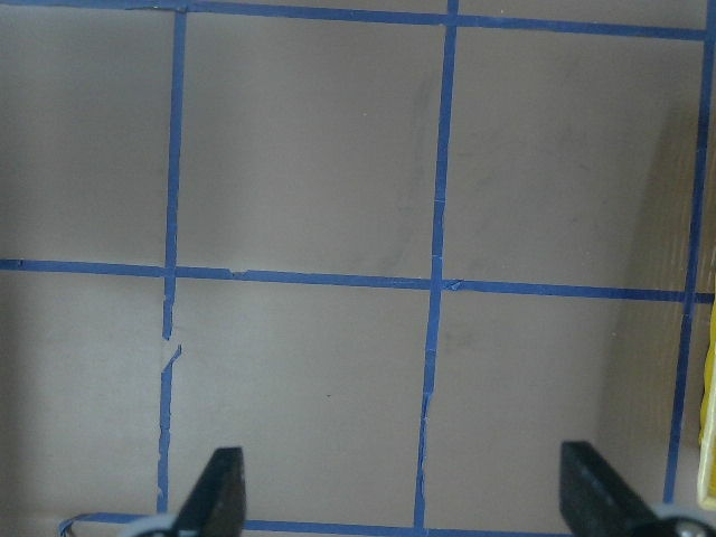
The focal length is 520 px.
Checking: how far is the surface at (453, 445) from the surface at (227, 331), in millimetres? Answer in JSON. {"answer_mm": 237}
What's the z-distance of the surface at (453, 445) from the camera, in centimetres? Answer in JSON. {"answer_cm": 49.0}
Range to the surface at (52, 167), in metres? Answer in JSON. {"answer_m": 0.468}
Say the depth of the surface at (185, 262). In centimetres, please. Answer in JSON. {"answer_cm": 47.5}
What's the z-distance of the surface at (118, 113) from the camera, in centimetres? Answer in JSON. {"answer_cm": 46.5}
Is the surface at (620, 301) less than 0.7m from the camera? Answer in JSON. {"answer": true}
